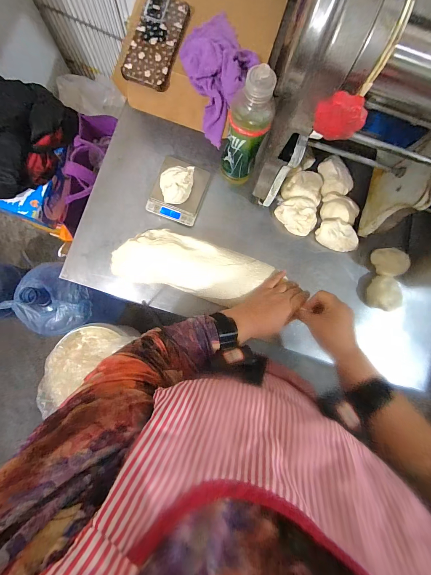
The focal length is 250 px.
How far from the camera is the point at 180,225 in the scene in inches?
21.13

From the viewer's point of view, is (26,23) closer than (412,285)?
No

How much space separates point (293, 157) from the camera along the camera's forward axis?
37.6 cm

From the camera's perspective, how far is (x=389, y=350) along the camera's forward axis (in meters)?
0.656

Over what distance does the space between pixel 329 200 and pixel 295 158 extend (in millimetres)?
207

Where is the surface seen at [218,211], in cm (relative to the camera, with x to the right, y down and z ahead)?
(0.6, -16.7, 55.1)

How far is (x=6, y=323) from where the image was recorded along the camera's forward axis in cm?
126.4

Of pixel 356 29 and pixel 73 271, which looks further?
pixel 73 271

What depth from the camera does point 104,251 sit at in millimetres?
517

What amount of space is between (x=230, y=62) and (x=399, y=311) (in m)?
0.656

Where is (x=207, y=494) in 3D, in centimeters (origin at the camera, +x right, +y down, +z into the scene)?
(-0.6, 15.2, 18.5)

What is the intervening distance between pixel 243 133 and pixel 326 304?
0.305 meters

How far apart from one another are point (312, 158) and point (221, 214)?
0.231 metres

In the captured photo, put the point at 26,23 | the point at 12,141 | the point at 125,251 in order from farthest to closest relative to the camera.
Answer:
the point at 26,23 > the point at 12,141 > the point at 125,251

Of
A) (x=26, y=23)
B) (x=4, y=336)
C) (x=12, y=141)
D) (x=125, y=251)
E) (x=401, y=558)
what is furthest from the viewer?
(x=4, y=336)

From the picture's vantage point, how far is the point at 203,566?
0.153m

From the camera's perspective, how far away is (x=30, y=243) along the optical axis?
130.0 cm

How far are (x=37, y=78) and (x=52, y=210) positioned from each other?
20.64 inches

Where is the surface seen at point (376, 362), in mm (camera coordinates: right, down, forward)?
(439, 205, 684)

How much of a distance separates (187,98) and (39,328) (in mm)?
869

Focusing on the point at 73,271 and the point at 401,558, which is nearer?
the point at 401,558

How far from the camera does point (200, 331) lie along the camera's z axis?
15.14 inches

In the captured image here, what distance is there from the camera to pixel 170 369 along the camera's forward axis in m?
0.348
